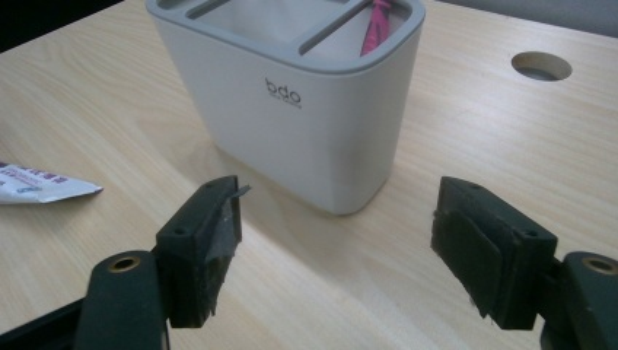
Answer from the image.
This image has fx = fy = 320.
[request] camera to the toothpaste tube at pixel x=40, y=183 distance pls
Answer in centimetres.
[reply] 21.8
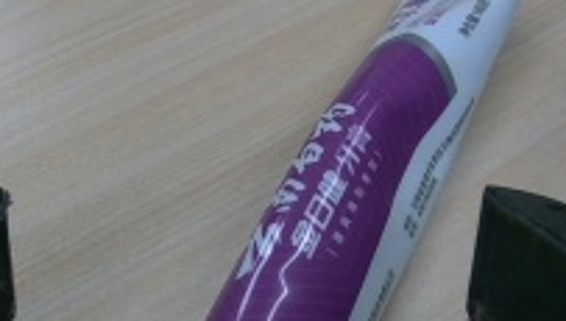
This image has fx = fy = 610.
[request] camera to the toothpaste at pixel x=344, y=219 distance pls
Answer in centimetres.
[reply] 12.7
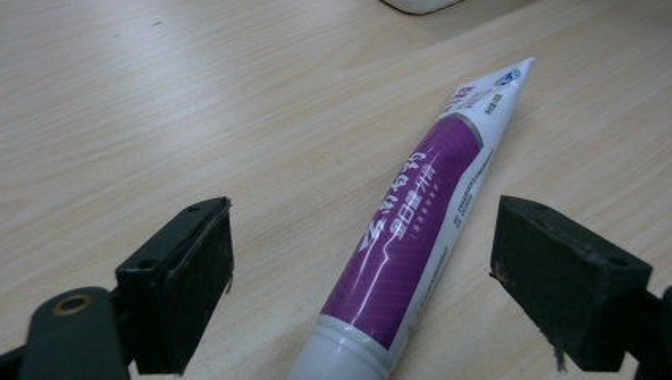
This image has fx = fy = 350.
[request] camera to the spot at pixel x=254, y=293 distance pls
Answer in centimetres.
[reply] 13.9
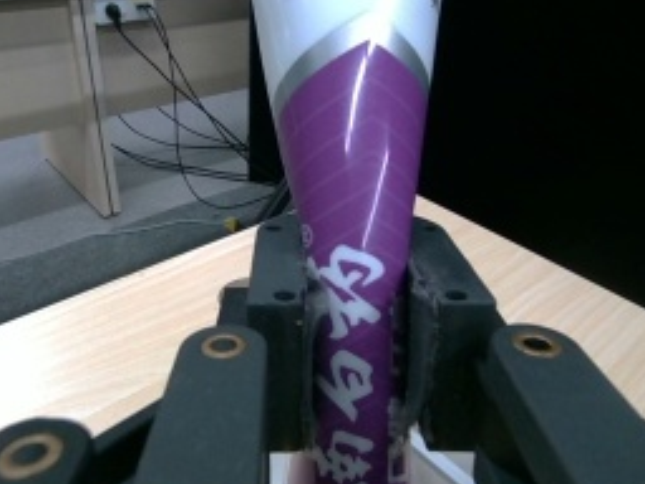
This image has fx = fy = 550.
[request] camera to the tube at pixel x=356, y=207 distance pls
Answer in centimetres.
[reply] 7.9
